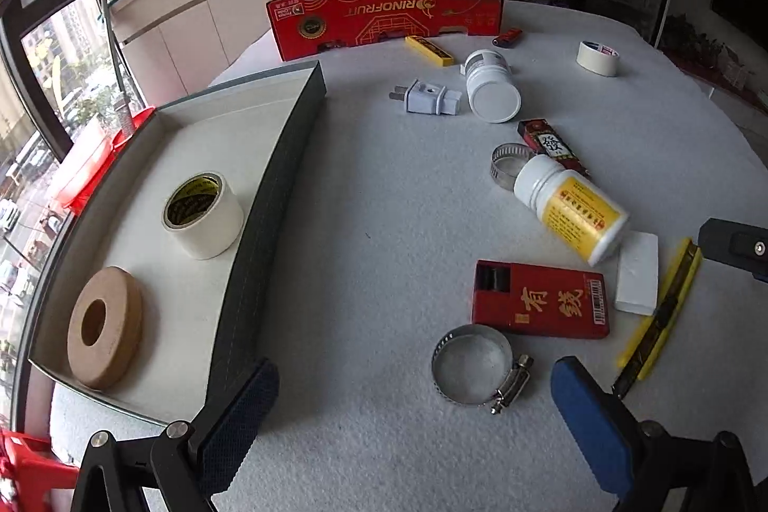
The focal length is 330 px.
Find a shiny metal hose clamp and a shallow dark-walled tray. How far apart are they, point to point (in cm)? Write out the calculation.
Shiny metal hose clamp: at (472, 365), depth ≈ 13.8 cm
Shallow dark-walled tray: at (275, 202), depth ≈ 17.1 cm
Offset in the image plane ≈ 13.3 cm
Depth offset = 17.1 - 13.8 = 3.3 cm
Straight-line distance = √(offset in the image plane² + depth offset²) = √(13.3² + 3.3²) = 13.7 cm
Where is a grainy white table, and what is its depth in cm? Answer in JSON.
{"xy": [369, 234], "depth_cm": 17.8}
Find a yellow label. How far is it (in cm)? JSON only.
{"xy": [572, 207], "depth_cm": 14.4}
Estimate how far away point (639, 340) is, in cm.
13.2
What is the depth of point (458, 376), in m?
0.136
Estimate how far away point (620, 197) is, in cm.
18.7
